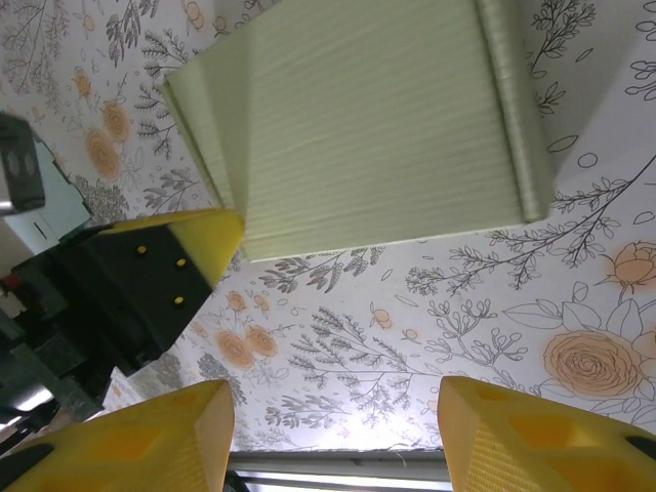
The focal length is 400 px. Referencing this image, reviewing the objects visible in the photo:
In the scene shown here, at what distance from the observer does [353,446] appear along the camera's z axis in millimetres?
318

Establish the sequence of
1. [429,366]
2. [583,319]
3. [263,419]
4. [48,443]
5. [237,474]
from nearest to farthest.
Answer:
[48,443] < [583,319] < [429,366] < [263,419] < [237,474]

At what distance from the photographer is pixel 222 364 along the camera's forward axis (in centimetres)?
36.8

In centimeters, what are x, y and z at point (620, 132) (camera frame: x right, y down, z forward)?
(10.6, -4.1, 14.4)

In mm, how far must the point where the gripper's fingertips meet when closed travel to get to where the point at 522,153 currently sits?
94

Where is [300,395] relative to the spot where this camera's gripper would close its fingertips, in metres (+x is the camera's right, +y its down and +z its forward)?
(-0.026, 0.086, 0.231)

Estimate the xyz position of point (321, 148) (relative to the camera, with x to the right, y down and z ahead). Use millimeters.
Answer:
(-4, -40, 163)

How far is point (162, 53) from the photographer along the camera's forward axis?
24.2 centimetres

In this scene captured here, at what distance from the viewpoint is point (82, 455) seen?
0.06 metres

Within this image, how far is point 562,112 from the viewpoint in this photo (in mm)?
151

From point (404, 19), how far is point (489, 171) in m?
0.06

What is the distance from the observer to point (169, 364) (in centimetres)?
42.7

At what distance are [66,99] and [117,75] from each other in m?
0.08

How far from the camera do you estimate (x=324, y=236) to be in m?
0.18

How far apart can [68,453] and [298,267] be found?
0.661 ft

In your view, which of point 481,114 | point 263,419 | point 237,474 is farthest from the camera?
point 237,474

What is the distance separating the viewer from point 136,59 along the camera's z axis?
256mm

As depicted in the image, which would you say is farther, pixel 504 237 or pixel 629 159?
pixel 504 237

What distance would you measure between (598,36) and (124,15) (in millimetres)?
255

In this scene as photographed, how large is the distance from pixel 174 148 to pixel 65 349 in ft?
0.53

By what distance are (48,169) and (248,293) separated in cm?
24.8

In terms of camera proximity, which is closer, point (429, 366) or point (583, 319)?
point (583, 319)

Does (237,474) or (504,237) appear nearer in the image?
(504,237)

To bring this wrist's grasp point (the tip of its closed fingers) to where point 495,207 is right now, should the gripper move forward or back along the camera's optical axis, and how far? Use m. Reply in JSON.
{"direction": "forward", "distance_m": 0.045}

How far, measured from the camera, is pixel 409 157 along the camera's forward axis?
0.15 meters

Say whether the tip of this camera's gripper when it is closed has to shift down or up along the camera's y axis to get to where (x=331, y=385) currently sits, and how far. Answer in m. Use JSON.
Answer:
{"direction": "down", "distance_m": 0.069}

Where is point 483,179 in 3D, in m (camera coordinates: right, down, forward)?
(0.052, -0.023, 0.137)
